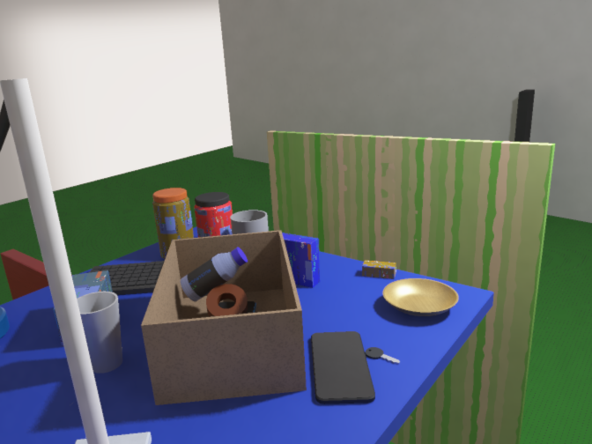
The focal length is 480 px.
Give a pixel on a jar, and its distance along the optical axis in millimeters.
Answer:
[172,217], 1040 millimeters

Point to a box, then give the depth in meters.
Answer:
[379, 270], 0.943 meters

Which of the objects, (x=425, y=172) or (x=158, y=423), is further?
(x=425, y=172)

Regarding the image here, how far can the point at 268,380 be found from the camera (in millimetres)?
629

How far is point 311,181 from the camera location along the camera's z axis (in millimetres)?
1442

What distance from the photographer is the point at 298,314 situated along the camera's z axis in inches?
23.77

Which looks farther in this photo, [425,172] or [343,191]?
[343,191]

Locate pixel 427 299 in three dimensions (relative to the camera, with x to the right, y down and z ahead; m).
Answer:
(0.228, 0.134, 0.853)

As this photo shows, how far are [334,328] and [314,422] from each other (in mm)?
215

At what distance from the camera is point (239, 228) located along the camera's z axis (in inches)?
39.22

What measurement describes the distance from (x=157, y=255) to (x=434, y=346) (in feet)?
2.203

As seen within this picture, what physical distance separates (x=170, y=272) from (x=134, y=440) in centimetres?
29.8

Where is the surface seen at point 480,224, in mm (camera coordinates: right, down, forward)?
(437, 5, 1175)

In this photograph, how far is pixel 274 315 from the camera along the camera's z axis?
600mm

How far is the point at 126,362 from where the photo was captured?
0.716 m

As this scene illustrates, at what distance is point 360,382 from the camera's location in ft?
2.098

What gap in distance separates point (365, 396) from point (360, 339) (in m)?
0.130

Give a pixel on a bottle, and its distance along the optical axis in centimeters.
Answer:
(212, 274), 80.1 centimeters

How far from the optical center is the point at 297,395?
2.071ft

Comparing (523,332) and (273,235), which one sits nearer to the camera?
(273,235)
